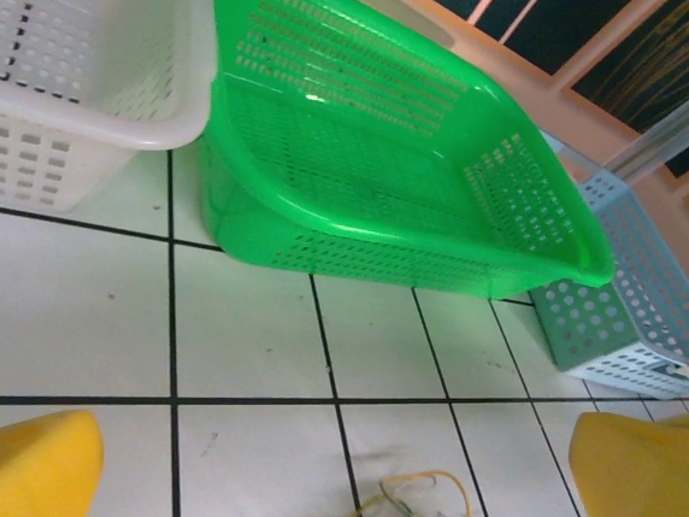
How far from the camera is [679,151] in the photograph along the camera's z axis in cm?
76.4

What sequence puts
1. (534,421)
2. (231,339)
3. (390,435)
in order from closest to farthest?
(231,339) < (390,435) < (534,421)

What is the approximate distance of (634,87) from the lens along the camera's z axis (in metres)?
0.690

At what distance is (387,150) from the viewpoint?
49.4 cm

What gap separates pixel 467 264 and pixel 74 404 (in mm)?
253

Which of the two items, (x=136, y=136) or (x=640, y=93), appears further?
(x=640, y=93)

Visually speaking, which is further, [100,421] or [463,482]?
[463,482]

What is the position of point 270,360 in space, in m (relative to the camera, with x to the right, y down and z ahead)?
(-0.044, 0.061, 0.280)

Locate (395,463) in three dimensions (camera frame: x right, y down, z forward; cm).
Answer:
(3.1, 12.5, 29.0)

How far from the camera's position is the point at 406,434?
1.011ft

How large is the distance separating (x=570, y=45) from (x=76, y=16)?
0.557m

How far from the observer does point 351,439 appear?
0.924 feet

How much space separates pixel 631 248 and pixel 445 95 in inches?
13.09

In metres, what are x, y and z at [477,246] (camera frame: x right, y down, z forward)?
(0.081, -0.007, 0.293)

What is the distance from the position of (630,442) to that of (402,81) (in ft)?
1.472

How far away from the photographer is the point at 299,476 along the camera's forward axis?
0.250m

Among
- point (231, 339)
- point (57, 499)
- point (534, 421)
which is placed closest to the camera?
point (57, 499)

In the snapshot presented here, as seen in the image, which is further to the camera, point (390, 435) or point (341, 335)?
point (341, 335)

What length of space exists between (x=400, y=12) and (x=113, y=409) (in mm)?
483

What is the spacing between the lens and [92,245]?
25.6 cm

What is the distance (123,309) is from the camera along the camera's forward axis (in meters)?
0.247

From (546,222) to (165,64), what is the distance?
36.9 cm

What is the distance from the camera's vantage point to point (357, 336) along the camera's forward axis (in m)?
0.331
